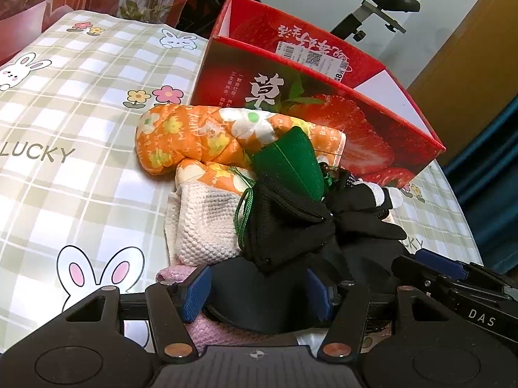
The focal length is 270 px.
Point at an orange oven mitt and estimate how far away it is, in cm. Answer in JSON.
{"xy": [171, 133], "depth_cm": 21.5}
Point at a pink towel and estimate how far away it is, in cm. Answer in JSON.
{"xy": [209, 331], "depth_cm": 14.0}
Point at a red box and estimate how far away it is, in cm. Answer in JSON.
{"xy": [333, 86], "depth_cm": 22.4}
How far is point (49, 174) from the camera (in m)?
0.195
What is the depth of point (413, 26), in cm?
85.6
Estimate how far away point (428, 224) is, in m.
0.401
